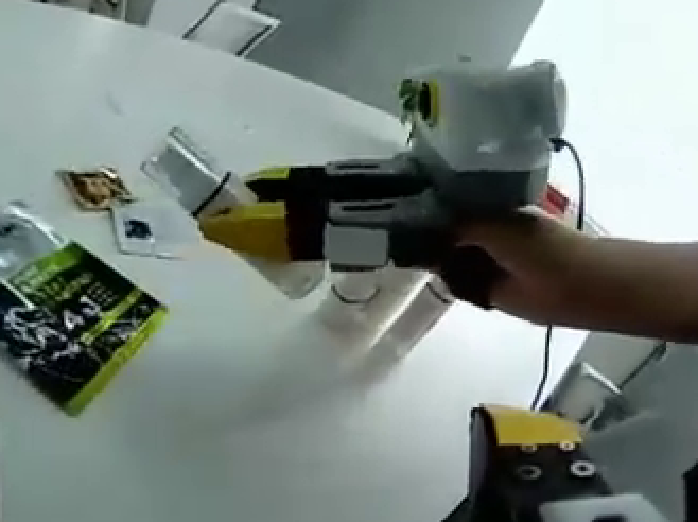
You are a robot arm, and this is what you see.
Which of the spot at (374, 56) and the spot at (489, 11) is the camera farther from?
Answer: the spot at (374, 56)
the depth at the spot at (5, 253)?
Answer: 24.3 cm
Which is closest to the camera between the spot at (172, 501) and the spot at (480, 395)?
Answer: the spot at (172, 501)
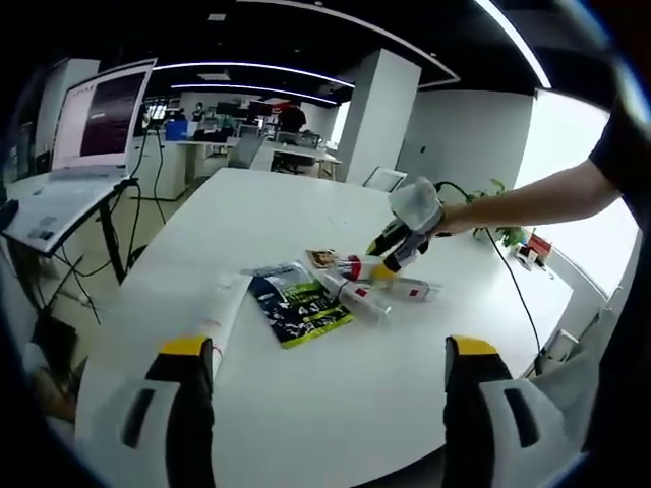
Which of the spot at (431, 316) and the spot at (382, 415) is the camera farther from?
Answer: the spot at (431, 316)
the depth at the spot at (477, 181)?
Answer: 226.9 cm
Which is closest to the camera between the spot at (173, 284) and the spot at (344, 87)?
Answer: the spot at (173, 284)
